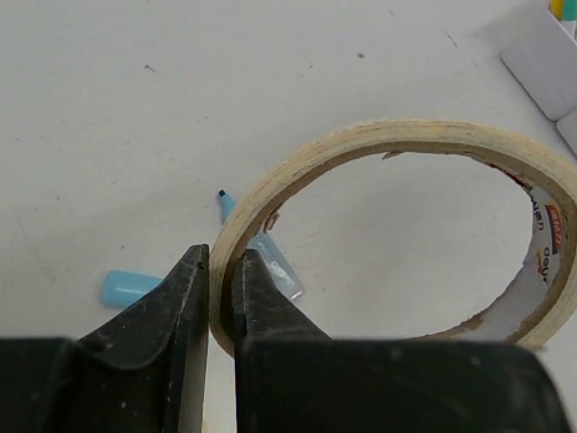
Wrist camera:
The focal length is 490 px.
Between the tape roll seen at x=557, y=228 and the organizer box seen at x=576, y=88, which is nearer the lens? Going with the tape roll.
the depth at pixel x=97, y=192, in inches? Pixel x=97, y=192 sits about 14.4 in away.
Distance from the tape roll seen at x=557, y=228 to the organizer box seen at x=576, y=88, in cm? It's about 41.8 cm.
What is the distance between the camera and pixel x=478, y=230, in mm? It's roughly 447 mm from the lens.
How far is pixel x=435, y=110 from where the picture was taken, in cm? Pixel x=435, y=110 sits about 48.4 cm away.
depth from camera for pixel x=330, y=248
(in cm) Pixel x=330, y=248 sits about 40.3 cm away.
